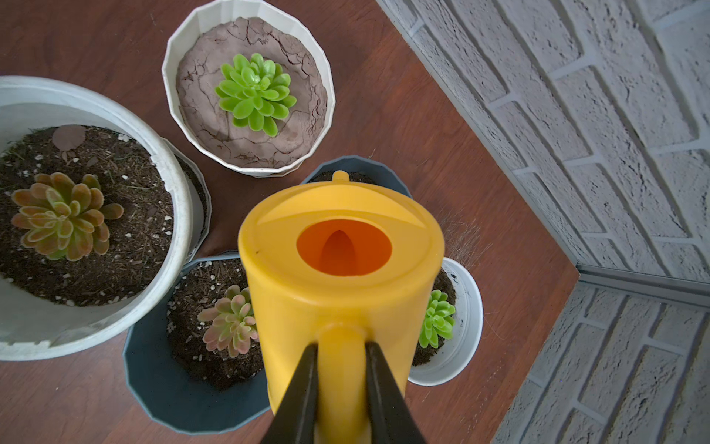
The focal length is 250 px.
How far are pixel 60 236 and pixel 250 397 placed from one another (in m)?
0.193

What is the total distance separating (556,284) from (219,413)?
62.4 cm

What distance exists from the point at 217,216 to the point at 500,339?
0.528 meters

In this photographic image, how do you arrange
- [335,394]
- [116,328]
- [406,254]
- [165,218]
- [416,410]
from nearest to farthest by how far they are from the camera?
1. [335,394]
2. [406,254]
3. [116,328]
4. [165,218]
5. [416,410]

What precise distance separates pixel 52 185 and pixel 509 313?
63.8cm

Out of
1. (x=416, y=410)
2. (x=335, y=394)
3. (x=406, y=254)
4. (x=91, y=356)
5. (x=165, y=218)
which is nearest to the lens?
(x=335, y=394)

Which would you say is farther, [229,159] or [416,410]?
[416,410]

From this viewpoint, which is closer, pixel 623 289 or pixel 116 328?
pixel 116 328

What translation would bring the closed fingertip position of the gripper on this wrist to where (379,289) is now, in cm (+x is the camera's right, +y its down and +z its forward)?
(1.0, -3.1, -2.3)

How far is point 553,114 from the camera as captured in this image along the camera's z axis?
371 millimetres

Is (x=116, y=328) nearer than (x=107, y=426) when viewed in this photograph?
Yes

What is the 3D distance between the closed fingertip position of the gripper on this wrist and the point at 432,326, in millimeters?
226

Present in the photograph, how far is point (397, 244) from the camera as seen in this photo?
93 millimetres

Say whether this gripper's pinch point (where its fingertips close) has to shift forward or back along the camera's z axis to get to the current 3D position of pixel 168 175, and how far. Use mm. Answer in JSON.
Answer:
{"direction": "forward", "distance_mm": 82}

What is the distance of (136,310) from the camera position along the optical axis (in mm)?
173

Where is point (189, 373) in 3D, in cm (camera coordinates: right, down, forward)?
(-15.0, 14.1, 24.3)

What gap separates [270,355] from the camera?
3.79 inches

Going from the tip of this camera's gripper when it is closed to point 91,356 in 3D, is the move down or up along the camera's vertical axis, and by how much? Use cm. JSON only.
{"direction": "down", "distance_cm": 9.6}

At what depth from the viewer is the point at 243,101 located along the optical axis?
0.216m

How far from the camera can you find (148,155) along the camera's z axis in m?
0.212

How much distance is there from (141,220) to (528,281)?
2.015 feet

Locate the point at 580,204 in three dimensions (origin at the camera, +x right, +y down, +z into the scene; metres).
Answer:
(0.431, -0.023, 0.449)

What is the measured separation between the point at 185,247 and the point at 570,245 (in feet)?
2.289

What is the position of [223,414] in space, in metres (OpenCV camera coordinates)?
(-0.103, 0.159, 0.215)

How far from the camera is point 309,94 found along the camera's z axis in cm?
24.8

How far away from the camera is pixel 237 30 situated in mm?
227

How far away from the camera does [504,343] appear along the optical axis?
471 millimetres
